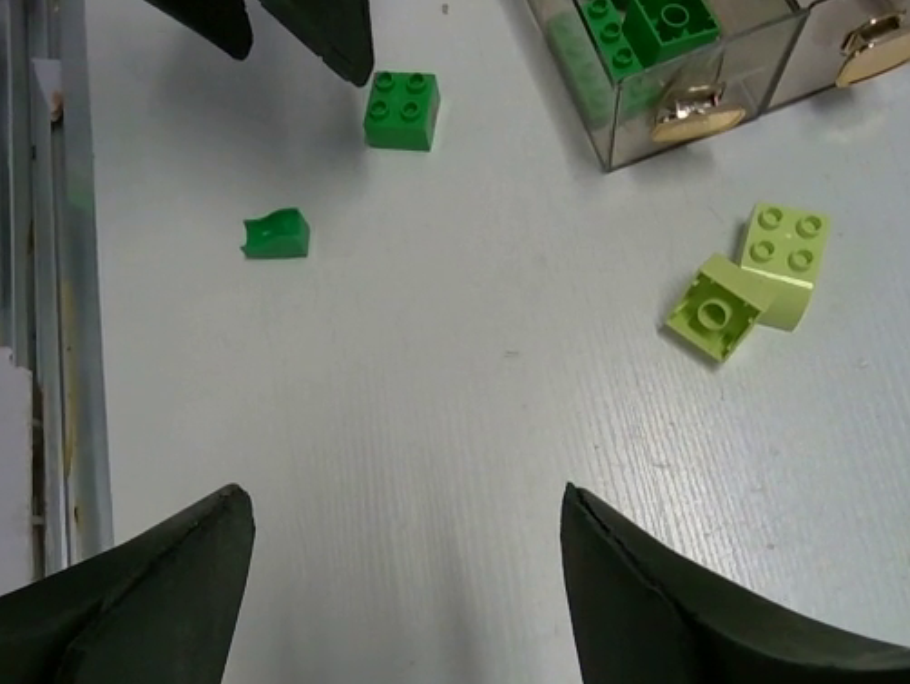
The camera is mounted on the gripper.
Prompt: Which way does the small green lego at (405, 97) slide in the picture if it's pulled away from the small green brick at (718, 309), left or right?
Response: left

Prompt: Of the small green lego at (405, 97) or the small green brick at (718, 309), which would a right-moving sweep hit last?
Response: the small green brick

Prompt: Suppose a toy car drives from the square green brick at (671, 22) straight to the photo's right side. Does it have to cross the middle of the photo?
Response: no

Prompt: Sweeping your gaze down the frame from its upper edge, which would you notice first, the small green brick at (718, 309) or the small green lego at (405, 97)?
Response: the small green lego

